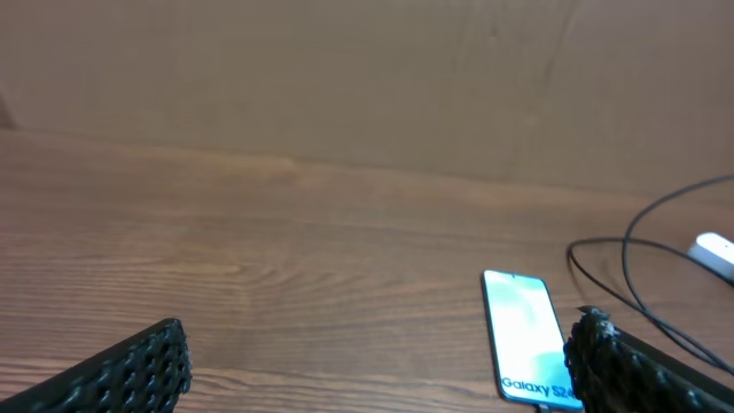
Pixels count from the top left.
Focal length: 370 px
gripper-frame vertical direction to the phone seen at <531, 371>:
Down.
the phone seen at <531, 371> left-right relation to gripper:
Right.
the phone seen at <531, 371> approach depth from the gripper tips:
17.5 cm.
